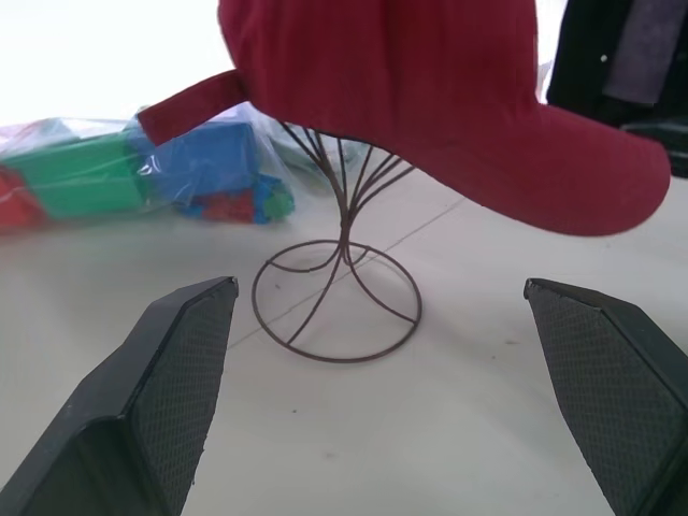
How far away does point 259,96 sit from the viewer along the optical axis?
219 millimetres

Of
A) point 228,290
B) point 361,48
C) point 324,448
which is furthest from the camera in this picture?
point 324,448

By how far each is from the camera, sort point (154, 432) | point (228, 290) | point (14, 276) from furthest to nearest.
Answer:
point (14, 276) → point (228, 290) → point (154, 432)

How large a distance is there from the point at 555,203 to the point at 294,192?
15.53 inches

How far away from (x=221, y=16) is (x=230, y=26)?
0.011m

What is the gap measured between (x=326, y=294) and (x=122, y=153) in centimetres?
24.9

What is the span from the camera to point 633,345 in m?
0.066

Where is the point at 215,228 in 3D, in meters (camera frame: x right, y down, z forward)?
(-0.148, -0.038, 0.485)

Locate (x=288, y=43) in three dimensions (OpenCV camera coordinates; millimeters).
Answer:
(-26, -102, 197)

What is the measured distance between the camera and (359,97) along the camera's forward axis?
197 mm

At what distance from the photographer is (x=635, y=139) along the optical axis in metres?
0.191

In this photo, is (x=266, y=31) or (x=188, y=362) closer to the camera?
(x=188, y=362)

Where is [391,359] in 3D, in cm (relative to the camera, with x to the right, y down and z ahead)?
(3.8, 7.9, 34.1)

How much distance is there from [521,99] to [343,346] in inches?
9.27

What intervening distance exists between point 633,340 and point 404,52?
0.505 feet

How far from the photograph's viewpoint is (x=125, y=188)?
436 mm

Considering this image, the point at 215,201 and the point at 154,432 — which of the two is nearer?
the point at 154,432

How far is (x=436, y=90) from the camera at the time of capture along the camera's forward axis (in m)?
0.183

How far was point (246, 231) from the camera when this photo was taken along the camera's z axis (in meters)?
0.480

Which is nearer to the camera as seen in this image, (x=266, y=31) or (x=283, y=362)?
(x=266, y=31)

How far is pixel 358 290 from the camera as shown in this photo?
0.405 metres

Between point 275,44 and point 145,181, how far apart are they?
29.0 cm

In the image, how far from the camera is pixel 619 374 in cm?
6.7
